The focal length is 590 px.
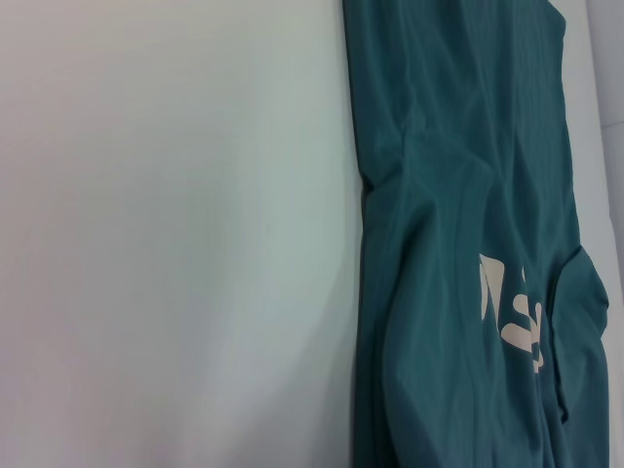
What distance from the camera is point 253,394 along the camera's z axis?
0.176 metres

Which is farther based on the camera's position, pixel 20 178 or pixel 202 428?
pixel 202 428

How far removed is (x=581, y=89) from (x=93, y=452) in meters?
0.893

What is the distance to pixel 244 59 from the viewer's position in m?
0.200

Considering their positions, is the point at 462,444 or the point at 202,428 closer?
the point at 202,428

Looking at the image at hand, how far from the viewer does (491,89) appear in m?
0.451

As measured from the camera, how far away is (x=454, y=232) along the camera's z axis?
0.322 meters

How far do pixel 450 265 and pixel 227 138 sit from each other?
170mm

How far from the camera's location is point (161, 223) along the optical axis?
15.7 centimetres

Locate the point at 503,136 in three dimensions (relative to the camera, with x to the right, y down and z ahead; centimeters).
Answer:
(14.7, -7.6, 44.6)

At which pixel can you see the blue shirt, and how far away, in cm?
(459, 195), 32.6 cm

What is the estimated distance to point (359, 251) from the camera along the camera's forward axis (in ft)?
0.804

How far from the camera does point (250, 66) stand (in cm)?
20.2

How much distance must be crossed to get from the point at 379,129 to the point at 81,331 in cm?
16.8

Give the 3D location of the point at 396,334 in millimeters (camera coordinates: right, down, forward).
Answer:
(35, 38, 233)

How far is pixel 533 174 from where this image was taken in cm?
50.5

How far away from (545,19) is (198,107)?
0.625m

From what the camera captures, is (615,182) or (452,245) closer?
(452,245)
